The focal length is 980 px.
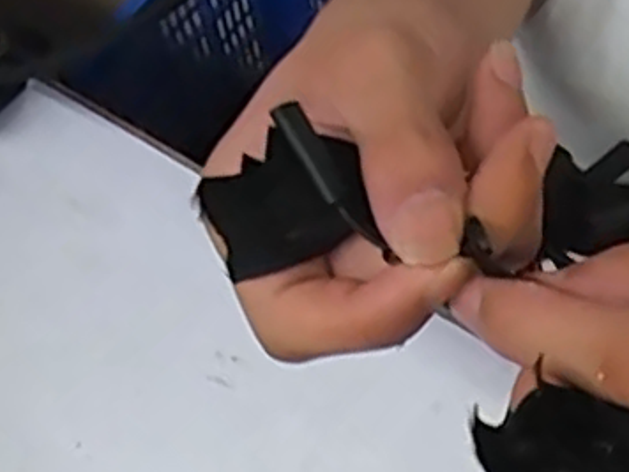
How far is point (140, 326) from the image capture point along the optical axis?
0.36 meters

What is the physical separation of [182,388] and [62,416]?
44 millimetres

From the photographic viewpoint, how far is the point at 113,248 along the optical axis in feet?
1.24

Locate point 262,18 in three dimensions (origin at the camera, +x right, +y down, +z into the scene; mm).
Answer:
(-65, -273, 1252)

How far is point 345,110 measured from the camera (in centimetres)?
22.5

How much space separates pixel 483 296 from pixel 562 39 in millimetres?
212

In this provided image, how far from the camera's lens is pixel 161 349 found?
1.167 feet

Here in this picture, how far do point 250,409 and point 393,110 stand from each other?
0.16 m

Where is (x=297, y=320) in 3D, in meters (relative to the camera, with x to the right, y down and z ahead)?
(-0.004, 0.018, 0.210)

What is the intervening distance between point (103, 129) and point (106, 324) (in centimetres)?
8.0

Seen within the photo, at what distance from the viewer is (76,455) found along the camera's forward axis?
342 millimetres

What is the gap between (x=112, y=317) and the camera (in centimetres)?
36.7

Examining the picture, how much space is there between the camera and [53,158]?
0.39 metres

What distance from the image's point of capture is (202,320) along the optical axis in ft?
1.17

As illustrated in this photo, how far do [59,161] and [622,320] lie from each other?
270mm

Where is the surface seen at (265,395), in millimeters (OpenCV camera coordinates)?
(-17, 56, 345)

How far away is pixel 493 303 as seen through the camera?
196mm

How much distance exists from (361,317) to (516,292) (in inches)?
1.28
